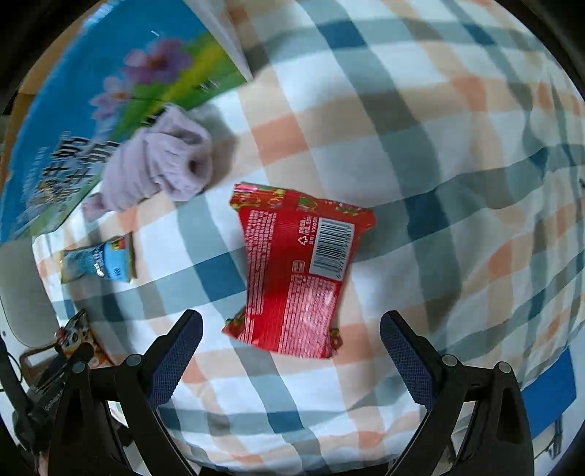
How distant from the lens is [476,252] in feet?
0.384

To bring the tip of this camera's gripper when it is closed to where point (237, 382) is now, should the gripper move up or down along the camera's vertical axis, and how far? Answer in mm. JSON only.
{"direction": "down", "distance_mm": 80}

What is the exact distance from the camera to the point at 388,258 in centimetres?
13.1

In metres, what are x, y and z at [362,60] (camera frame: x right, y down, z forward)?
(0.047, -0.120, 0.105)

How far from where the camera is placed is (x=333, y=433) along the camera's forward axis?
0.520ft

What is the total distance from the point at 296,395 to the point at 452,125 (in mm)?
233

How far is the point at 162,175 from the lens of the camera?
0.116m

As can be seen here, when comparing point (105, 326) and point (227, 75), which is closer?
point (227, 75)

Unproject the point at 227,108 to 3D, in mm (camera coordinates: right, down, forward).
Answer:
(-41, -90, 125)

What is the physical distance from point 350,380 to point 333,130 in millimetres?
175

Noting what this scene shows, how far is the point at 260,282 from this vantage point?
13.7 cm

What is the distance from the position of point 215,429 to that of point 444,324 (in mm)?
256

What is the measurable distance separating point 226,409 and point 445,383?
20.4 cm

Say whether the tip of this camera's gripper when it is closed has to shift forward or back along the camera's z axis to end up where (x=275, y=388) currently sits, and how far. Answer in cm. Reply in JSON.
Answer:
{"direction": "forward", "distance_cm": 2.9}

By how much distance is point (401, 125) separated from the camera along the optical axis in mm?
114

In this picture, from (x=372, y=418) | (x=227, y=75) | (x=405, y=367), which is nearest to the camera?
(x=405, y=367)

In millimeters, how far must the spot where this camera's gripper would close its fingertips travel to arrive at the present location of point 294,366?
57

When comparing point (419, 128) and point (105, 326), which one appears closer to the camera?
point (419, 128)

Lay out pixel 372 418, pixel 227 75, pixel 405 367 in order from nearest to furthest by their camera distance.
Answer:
pixel 405 367 < pixel 227 75 < pixel 372 418

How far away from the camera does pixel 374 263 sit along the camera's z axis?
0.434 feet

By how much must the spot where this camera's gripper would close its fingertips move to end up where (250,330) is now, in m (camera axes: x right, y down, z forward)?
(-0.028, 0.021, 0.015)

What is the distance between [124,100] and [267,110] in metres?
0.090

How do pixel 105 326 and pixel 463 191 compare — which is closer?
pixel 463 191

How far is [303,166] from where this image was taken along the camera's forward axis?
127mm

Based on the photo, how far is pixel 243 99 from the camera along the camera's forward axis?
123 mm

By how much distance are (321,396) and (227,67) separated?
240 mm

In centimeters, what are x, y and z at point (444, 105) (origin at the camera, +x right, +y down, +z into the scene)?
(10.3, -9.3, 10.2)
